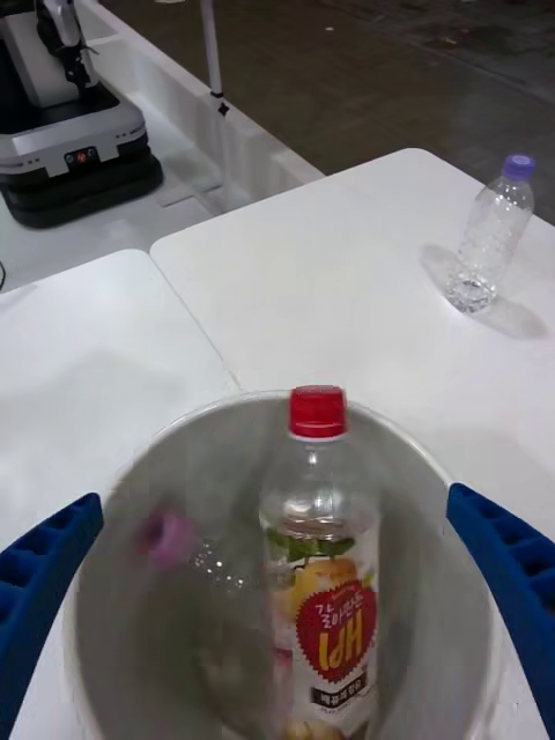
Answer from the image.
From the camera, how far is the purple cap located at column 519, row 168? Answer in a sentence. The purple cap located at column 519, row 168 is at a depth of 47.8 centimeters.
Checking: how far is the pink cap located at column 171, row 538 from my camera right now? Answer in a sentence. In camera coordinates, the pink cap located at column 171, row 538 has a depth of 26.7 centimeters.
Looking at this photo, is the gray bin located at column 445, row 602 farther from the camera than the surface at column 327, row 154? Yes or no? No.
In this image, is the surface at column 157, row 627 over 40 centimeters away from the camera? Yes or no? No.
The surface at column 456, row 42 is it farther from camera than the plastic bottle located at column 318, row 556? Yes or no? Yes.
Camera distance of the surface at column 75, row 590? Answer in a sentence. The surface at column 75, row 590 lies at roughly 21.4 centimeters from the camera.
